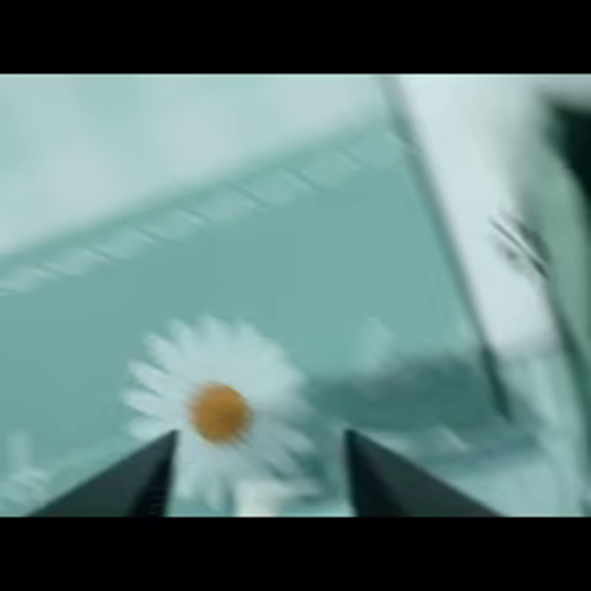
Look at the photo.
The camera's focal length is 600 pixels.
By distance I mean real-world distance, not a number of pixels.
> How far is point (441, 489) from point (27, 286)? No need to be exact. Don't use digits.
Three hundred twenty-two millimetres
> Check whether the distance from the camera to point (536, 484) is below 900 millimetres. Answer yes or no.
Yes
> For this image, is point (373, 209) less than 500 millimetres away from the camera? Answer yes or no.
Yes
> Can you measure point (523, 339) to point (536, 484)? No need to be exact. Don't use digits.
One hundred eight millimetres
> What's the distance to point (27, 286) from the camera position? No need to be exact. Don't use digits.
Three hundred ninety-four millimetres
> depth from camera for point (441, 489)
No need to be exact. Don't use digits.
One hundred forty-six millimetres
